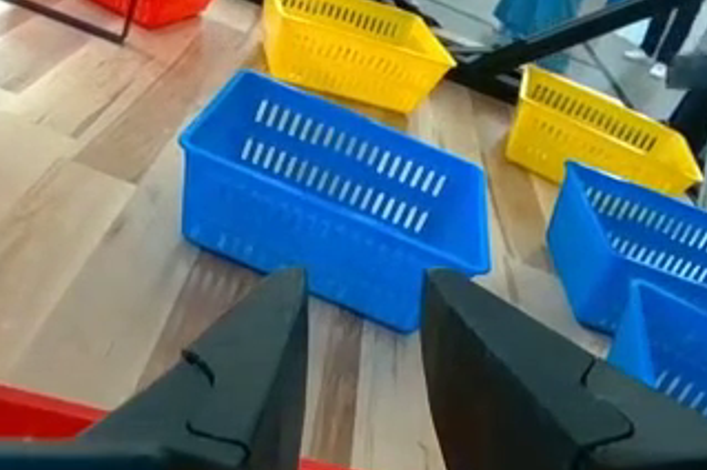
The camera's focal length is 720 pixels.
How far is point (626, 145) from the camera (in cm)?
60.7
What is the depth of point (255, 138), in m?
0.43
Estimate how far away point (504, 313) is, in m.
0.09
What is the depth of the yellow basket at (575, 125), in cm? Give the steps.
Real size ≈ 16.4 cm
Edge pixels: (517, 112), (689, 185)
Size in the image = sqrt((689 - 517)^2 + (185 - 112)^2) = 187 px
Depth = focal length * real size / size in the image = 720 * 16.4 / 187 = 63.1 cm
